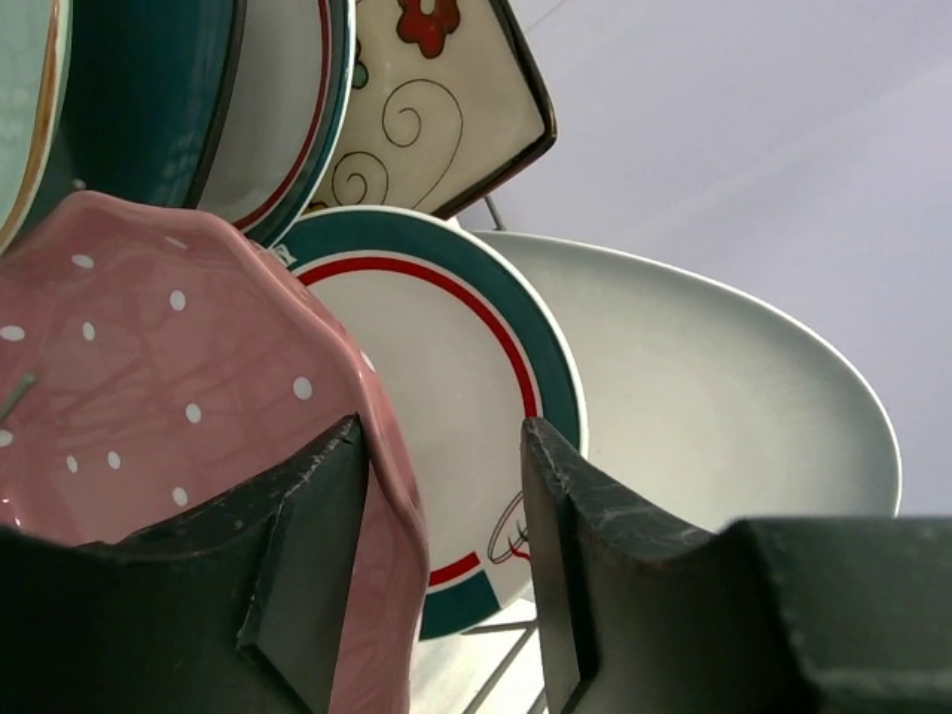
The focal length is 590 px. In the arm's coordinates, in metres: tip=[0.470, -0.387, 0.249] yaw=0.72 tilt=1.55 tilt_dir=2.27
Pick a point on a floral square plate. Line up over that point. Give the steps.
Floral square plate: at (451, 115)
Spot straight below the gripper: (407, 445)
Gap right in the image ≈ 0.005 m
Gap up in the image ≈ 0.163 m
Image right, in the arm's axes = (cos(yaw), sin(yaw)) = (cos(0.72), sin(0.72)) = (0.752, 0.659)
Image up, in the arm's axes = (-sin(yaw), cos(yaw)) = (-0.659, 0.752)
Move = gap right * image right + gap up * image up = 0.005 * (0.752, 0.659) + 0.163 * (-0.659, 0.752) = (-0.104, 0.126) m
New position = tip + move = (0.470, -0.387) + (-0.104, 0.126) = (0.366, -0.261) m
Distance to move = sqrt((-0.104)^2 + 0.126^2) = 0.163 m
Lined up before the move (within 0.02 m)? 0.163 >= 0.02, so no
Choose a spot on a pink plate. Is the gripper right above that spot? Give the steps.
Pink plate: at (170, 363)
Spot straight below the gripper: (407, 445)
Gap right in the image ≈ -0.046 m
Gap up in the image ≈ 0.032 m
Image right, in the arm's axes = (cos(yaw), sin(yaw)) = (cos(0.72), sin(0.72)) = (0.752, 0.659)
Image up, in the arm's axes = (-sin(yaw), cos(yaw)) = (-0.659, 0.752)
Move = gap right * image right + gap up * image up = -0.046 * (0.752, 0.659) + 0.032 * (-0.659, 0.752) = (-0.056, -0.006) m
New position = tip + move = (0.470, -0.387) + (-0.056, -0.006) = (0.414, -0.393) m
Distance to move = sqrt((-0.056)^2 + (-0.006)^2) = 0.056 m
Lined up (within 0.02 m)? 0.056 >= 0.02, so no
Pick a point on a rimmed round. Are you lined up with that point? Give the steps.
Rimmed round: at (37, 43)
Spot straight below the gripper: (407, 445)
Gap right in the image ≈ -0.115 m
Gap up in the image ≈ 0.074 m
Image right, in the arm's axes = (cos(yaw), sin(yaw)) = (cos(0.72), sin(0.72)) = (0.752, 0.659)
Image up, in the arm's axes = (-sin(yaw), cos(yaw)) = (-0.659, 0.752)
Move = gap right * image right + gap up * image up = -0.115 * (0.752, 0.659) + 0.074 * (-0.659, 0.752) = (-0.135, -0.020) m
New position = tip + move = (0.470, -0.387) + (-0.135, -0.020) = (0.335, -0.407) m
Distance to move = sqrt((-0.135)^2 + (-0.020)^2) = 0.136 m
Lined up (within 0.02 m)? 0.136 >= 0.02, so no
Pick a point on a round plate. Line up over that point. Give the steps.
Round plate: at (464, 345)
Spot straight below the gripper: (407, 445)
Gap right in the image ≈ 0.057 m
Gap up in the image ≈ 0.087 m
Image right, in the arm's axes = (cos(yaw), sin(yaw)) = (cos(0.72), sin(0.72)) = (0.752, 0.659)
Image up, in the arm's axes = (-sin(yaw), cos(yaw)) = (-0.659, 0.752)
Move = gap right * image right + gap up * image up = 0.057 * (0.752, 0.659) + 0.087 * (-0.659, 0.752) = (-0.014, 0.103) m
New position = tip + move = (0.470, -0.387) + (-0.014, 0.103) = (0.456, -0.284) m
Distance to move = sqrt((-0.014)^2 + 0.103^2) = 0.104 m
Lined up before the move (within 0.02 m)? 0.104 >= 0.02, so no
